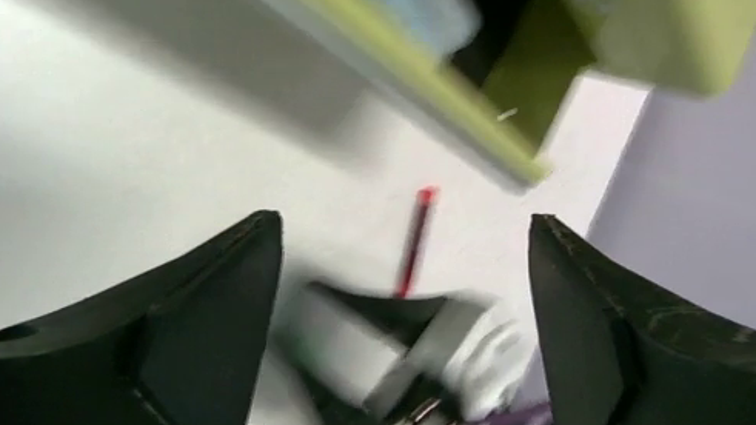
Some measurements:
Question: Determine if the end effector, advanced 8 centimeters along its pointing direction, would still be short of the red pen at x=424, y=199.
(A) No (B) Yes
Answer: (B) Yes

